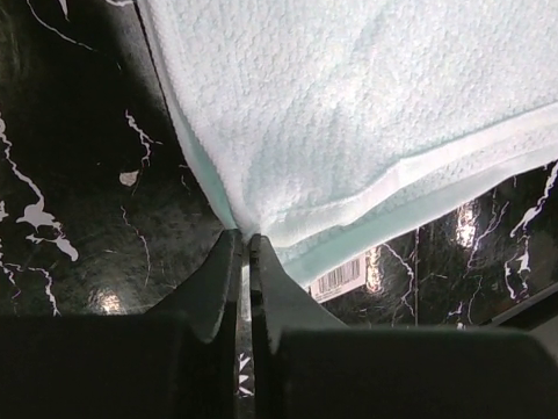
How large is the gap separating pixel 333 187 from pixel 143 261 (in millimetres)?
77

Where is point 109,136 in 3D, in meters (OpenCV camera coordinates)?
(-0.053, -0.023, 0.137)

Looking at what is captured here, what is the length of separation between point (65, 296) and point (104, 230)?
0.031 meters

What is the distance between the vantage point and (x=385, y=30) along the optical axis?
15.2 cm

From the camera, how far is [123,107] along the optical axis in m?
0.134

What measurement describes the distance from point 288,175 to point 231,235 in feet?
0.116

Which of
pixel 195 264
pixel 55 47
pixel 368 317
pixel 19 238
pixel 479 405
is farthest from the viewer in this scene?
pixel 368 317

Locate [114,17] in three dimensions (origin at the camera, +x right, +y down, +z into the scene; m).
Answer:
(-0.046, -0.053, 0.120)

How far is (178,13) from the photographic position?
123 mm

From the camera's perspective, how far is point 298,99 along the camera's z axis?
151 mm

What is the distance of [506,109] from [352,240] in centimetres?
8.7

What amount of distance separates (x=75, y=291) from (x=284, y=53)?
0.111m

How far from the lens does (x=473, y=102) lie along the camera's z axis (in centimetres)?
18.4

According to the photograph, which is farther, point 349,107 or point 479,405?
point 349,107

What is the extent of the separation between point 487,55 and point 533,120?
0.155ft

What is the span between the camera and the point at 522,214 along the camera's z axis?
0.257 metres

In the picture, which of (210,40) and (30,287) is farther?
(30,287)

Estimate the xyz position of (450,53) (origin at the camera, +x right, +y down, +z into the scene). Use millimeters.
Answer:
(64, -58, 168)

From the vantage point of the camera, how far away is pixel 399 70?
0.162 m

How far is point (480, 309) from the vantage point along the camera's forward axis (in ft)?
0.966

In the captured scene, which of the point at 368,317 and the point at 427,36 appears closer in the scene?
the point at 427,36

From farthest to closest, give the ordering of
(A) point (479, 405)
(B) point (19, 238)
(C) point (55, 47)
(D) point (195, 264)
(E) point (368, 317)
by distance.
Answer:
(E) point (368, 317), (D) point (195, 264), (B) point (19, 238), (C) point (55, 47), (A) point (479, 405)

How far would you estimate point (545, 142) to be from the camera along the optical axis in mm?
222
